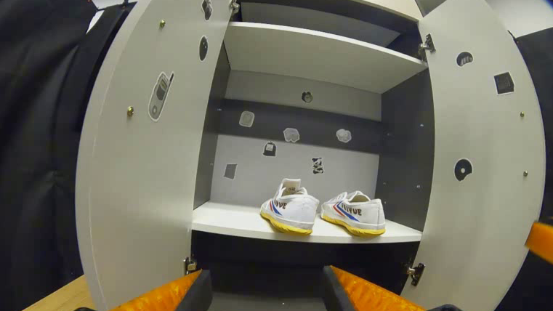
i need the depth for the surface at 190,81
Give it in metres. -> Approx. 0.26 m.
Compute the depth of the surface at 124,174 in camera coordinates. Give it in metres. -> Approx. 0.14 m.
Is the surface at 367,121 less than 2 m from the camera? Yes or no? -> Yes.
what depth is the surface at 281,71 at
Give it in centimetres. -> Approx. 61 cm.
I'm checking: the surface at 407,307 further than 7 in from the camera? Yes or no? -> No.
